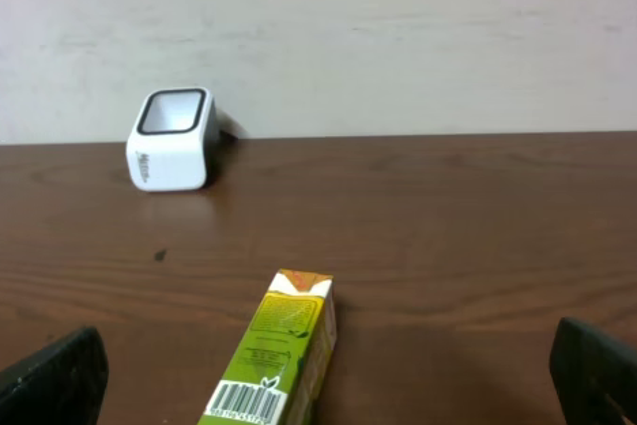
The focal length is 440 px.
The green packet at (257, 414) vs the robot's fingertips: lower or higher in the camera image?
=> lower
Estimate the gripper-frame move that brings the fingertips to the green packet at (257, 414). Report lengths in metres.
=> left 0.029, down 0.099, forward 0.069
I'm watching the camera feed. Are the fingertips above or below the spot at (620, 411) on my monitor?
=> above
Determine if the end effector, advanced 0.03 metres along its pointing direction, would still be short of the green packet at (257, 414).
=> yep
